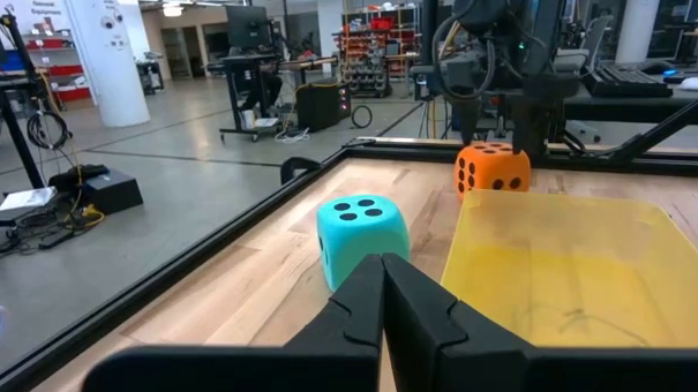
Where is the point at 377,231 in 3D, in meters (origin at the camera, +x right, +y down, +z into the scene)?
(0.027, 0.033, 0.347)

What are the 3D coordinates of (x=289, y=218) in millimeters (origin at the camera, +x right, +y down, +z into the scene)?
(-89, 34, 556)

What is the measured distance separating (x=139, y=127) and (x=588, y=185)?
230.15 inches

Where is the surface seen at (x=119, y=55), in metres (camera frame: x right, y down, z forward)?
(-2.882, -1.759, 4.666)

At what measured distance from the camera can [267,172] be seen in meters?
3.59

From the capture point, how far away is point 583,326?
0.31m

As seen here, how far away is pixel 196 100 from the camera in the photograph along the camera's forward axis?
6.41 metres

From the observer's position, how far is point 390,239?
353 mm

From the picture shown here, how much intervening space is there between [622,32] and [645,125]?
4.55 m

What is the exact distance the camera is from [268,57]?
424.9cm

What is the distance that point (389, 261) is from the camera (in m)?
0.10

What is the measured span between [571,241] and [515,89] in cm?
20.8

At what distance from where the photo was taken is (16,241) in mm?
2589

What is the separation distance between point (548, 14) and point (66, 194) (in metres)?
3.71

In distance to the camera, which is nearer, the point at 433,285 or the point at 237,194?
the point at 433,285

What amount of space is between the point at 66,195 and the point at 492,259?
12.082 feet

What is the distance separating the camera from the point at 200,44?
6.13 m

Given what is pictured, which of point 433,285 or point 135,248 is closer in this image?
point 433,285

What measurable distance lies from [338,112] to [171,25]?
3.43 metres

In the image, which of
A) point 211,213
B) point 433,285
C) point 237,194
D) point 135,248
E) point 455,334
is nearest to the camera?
point 455,334

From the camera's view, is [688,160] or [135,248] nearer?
[688,160]

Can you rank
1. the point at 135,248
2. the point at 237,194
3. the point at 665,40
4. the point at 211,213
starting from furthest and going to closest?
1. the point at 665,40
2. the point at 237,194
3. the point at 211,213
4. the point at 135,248

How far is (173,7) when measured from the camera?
5984 mm
